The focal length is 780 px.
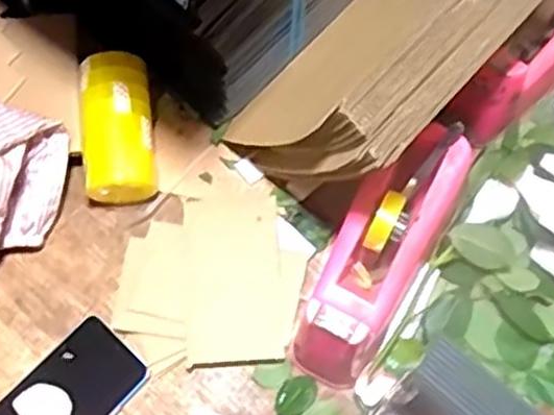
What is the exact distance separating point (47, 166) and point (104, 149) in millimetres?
55

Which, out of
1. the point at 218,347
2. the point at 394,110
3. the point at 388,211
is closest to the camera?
the point at 394,110

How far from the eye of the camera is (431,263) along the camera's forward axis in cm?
64.3

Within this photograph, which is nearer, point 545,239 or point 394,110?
point 394,110

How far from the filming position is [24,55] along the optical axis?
707 mm

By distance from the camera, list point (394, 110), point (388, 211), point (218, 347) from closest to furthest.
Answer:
point (394, 110), point (388, 211), point (218, 347)

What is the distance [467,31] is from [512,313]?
231mm

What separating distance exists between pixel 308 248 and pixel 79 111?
0.231 metres

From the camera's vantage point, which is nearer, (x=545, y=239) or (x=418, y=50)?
(x=418, y=50)

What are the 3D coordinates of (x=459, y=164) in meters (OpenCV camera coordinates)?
(0.139, -0.033, 0.591)

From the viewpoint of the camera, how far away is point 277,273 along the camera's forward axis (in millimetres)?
655

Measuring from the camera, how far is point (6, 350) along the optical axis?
65.0 cm

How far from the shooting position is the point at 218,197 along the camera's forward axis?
0.679m

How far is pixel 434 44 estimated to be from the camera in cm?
53.2

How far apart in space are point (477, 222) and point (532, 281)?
6.5 cm

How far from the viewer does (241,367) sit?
637 millimetres

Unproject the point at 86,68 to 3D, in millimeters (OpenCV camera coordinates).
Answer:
(-165, -120, 675)

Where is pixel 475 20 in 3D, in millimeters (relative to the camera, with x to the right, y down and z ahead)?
(137, -130, 539)

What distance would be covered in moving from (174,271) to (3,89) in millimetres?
227

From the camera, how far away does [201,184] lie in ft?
2.269

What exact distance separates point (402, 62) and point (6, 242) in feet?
1.193

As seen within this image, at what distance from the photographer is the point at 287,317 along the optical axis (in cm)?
64.5

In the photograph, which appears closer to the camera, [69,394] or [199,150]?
[69,394]
